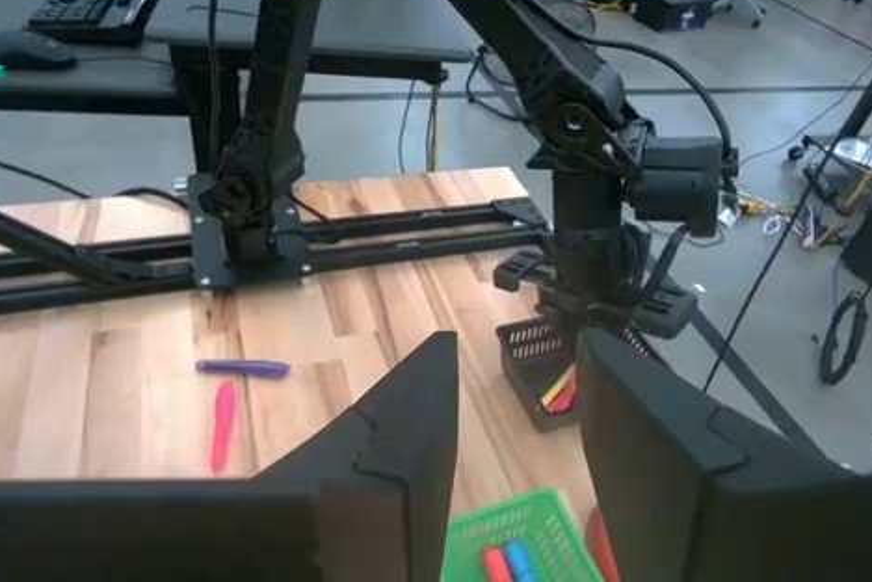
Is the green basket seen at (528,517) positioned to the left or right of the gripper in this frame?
Right
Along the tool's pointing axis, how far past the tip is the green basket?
284 mm
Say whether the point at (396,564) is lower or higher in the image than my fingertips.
Lower
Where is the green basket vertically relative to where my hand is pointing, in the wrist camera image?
Down 318 mm
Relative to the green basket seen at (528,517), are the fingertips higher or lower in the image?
Higher
